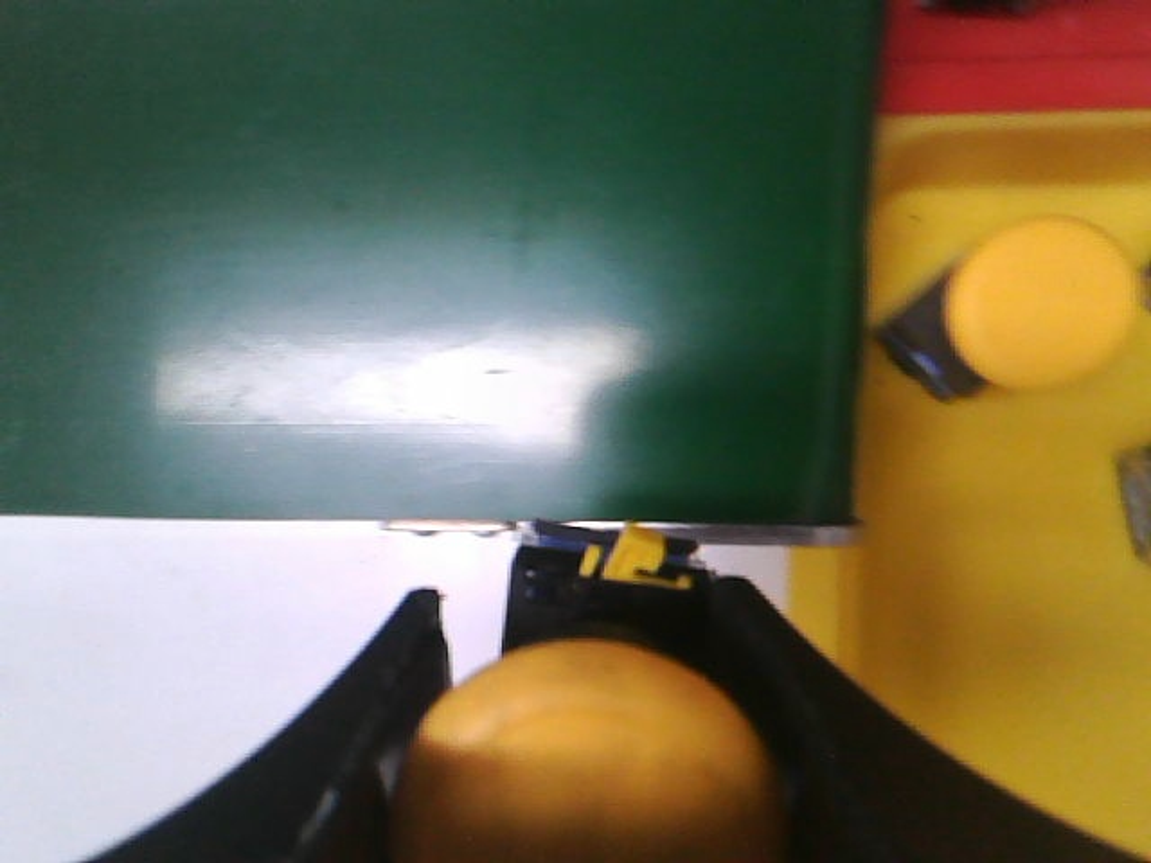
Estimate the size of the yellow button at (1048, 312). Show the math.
True span ~ 3.5 cm
Opposite edges: (991, 236), (1092, 371)
Apparent span = sqrt((1092 - 991)**2 + (371 - 236)**2) = 169 px
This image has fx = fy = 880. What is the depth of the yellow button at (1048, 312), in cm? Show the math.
Depth = focal length * true span / apparent span = 880 * 3.5 / 169 = 18.2 cm
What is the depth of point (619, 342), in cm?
20.5
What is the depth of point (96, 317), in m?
0.220
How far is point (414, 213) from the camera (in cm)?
21.1
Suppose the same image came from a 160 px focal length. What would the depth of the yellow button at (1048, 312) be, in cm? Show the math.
Depth = focal length * true span / apparent span = 160 * 3.5 / 169 = 3.3 cm
